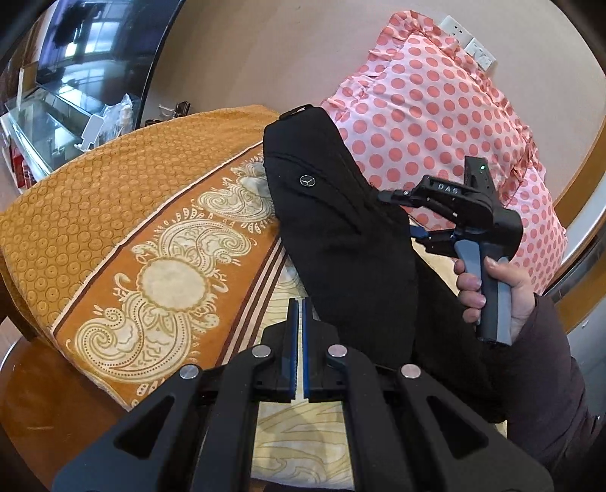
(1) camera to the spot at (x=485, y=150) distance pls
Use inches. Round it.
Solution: Roughly 15 inches from the viewpoint.
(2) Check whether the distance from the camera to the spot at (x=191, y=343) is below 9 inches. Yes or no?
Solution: yes
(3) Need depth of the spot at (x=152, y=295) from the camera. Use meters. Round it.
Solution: About 0.12 meters from the camera.
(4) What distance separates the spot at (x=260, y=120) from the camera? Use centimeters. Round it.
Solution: 40 centimeters.
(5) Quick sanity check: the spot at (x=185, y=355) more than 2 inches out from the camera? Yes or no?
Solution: yes
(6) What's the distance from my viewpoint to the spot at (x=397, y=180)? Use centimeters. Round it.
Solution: Around 43 centimeters.
